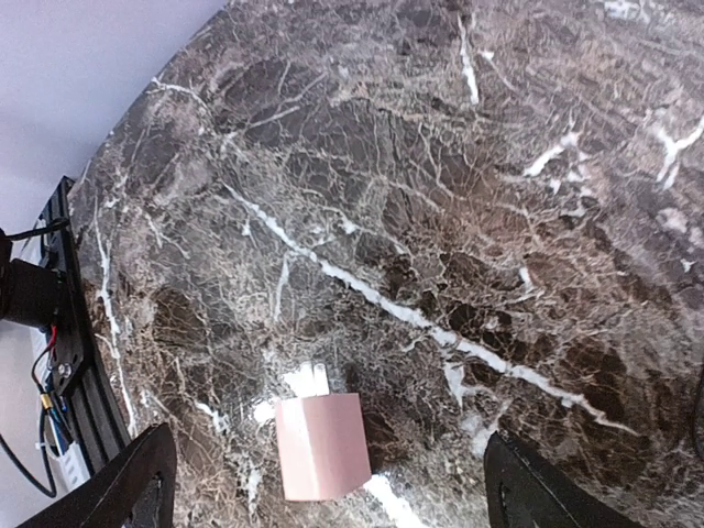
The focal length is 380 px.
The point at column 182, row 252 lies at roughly 0.254 m from the camera.
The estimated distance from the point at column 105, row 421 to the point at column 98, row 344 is 0.067 m.
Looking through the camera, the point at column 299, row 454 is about 0.130 m away.
